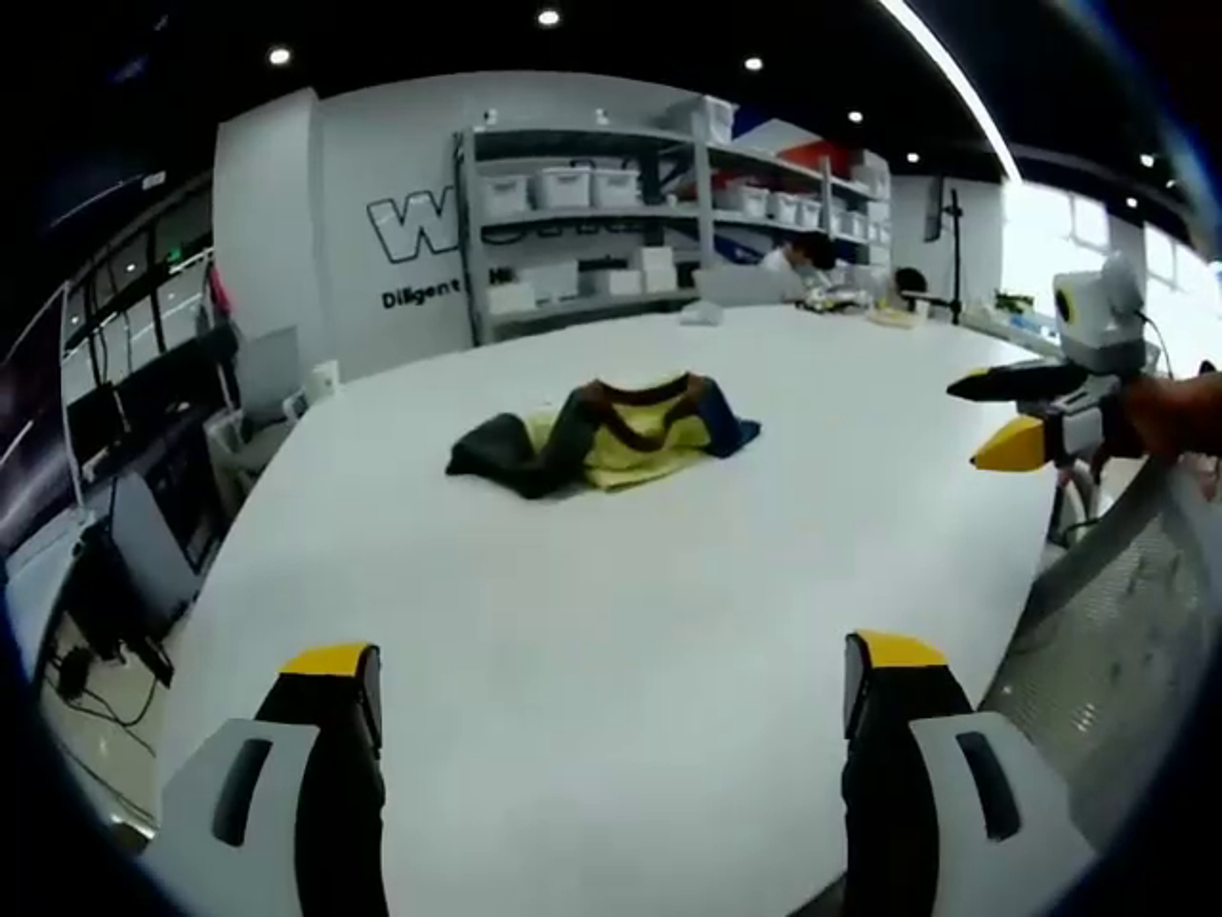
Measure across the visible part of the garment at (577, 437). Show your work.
Physical span ≈ 30.2 cm
Edge pixels: (453, 453), (737, 418)
Apparent span = sqrt((737 - 453)^2 + (453 - 418)^2) = 286 px
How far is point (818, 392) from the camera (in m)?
0.565
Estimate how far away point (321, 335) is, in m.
1.814
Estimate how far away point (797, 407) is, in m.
0.517
